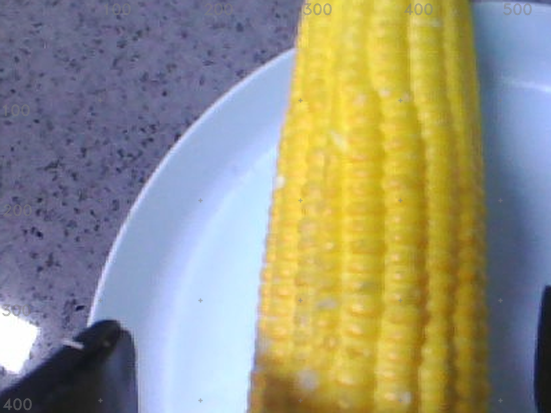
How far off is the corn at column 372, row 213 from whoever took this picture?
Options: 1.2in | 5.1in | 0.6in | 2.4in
5.1in
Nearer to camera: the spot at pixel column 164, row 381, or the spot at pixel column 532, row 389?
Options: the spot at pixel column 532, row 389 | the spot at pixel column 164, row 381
the spot at pixel column 532, row 389
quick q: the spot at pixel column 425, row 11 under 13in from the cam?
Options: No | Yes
Yes
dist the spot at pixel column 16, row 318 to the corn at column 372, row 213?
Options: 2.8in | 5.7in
5.7in
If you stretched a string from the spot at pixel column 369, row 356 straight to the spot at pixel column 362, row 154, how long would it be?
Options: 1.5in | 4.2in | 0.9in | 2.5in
1.5in
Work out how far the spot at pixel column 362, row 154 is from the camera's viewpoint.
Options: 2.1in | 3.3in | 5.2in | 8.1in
5.2in
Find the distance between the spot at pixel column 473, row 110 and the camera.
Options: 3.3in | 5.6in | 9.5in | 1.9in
5.6in
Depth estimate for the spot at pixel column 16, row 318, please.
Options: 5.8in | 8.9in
8.9in
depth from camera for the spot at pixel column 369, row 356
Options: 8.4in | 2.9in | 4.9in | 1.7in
4.9in
